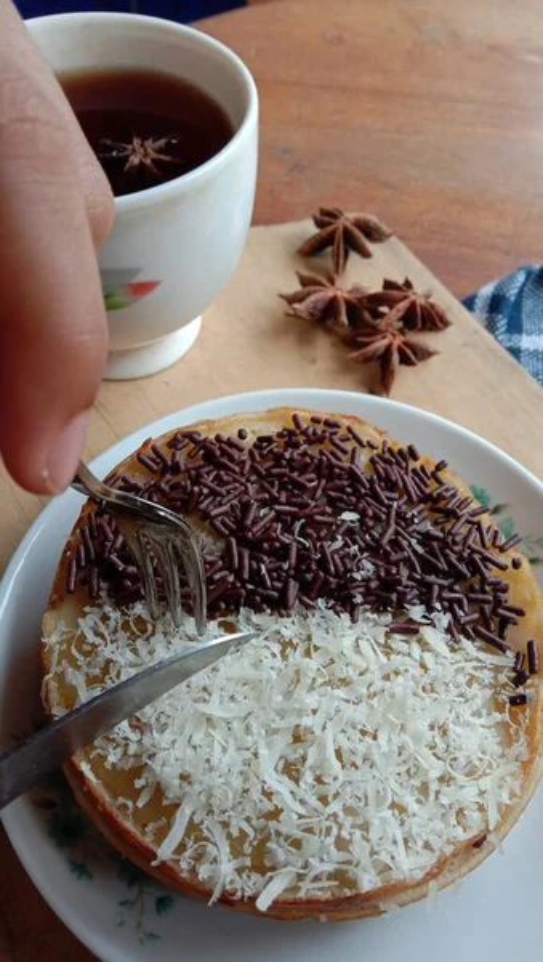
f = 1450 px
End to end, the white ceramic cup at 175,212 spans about 0.097 meters.
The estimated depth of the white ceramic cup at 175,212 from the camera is 0.392 meters.
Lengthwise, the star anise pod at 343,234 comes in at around 0.032 meters.
